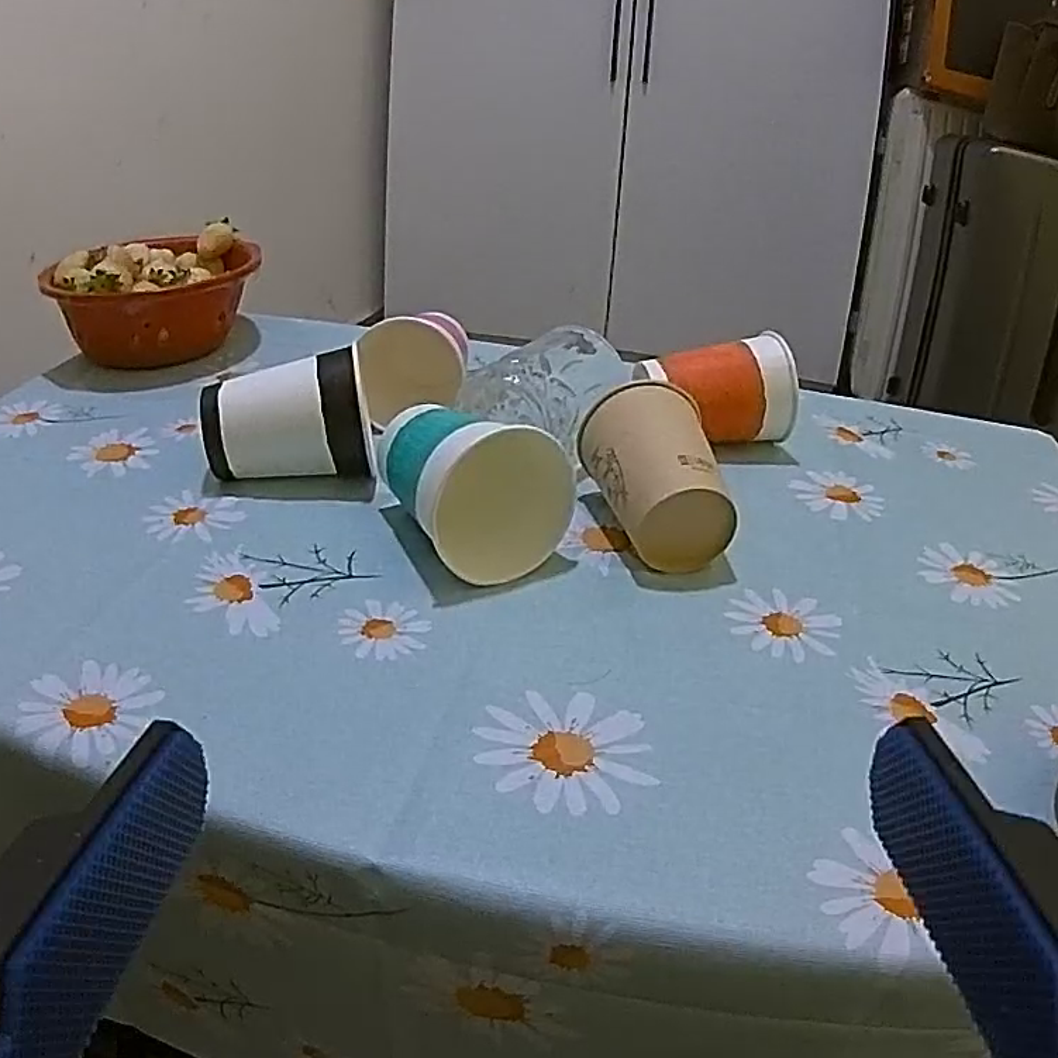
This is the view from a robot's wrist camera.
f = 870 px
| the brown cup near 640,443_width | 57 mm |
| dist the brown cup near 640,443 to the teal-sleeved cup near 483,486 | 88 mm |
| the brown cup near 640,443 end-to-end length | 102 mm |
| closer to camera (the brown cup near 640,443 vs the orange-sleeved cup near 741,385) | the brown cup |
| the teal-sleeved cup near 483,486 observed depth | 378 mm |
